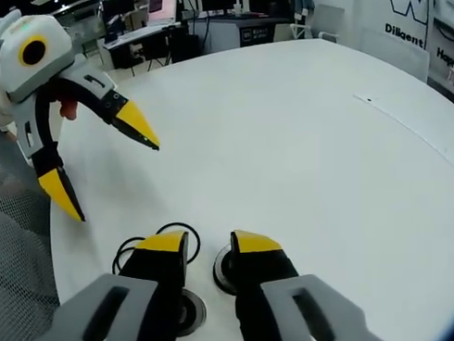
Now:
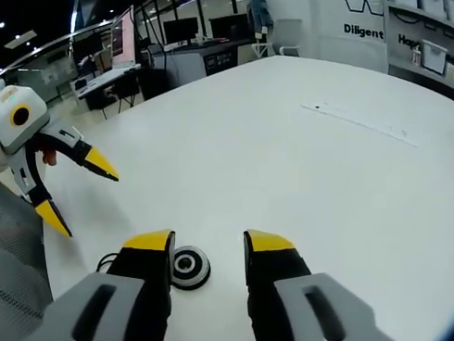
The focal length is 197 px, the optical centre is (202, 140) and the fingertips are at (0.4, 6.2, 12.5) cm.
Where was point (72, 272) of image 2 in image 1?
[82, 258]
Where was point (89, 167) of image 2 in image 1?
[119, 127]
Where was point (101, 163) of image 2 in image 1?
[137, 124]
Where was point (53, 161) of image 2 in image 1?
[72, 115]
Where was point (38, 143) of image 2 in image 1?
[55, 90]
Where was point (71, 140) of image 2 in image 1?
[100, 89]
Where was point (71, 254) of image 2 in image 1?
[82, 236]
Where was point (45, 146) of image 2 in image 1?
[65, 96]
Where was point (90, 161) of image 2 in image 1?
[122, 120]
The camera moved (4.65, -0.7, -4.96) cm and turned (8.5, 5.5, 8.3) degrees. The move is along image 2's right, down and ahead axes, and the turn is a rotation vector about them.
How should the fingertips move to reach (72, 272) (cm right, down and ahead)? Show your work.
Same point in image 1: (82, 258)
Lens distortion: too large to triangulate
Estimated depth: about 16.0 cm
Right of the camera: about -16.1 cm
Down from the camera: about 16.4 cm
Offset = (right, down, depth) - fingertips = (-16.1, 16.4, 16.0) - (0.4, 6.2, 12.5) = (-16.5, 10.2, 3.5) cm
Between the fingers? no
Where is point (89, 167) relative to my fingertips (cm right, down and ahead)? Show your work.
Same point in image 1: (119, 127)
Lens distortion: too large to triangulate
Estimated depth: about 20.7 cm
Right of the camera: about -13.7 cm
Down from the camera: about 3.3 cm
Offset = (right, down, depth) - fingertips = (-13.7, 3.3, 20.7) - (0.4, 6.2, 12.5) = (-14.1, -2.9, 8.2) cm
Between the fingers? no
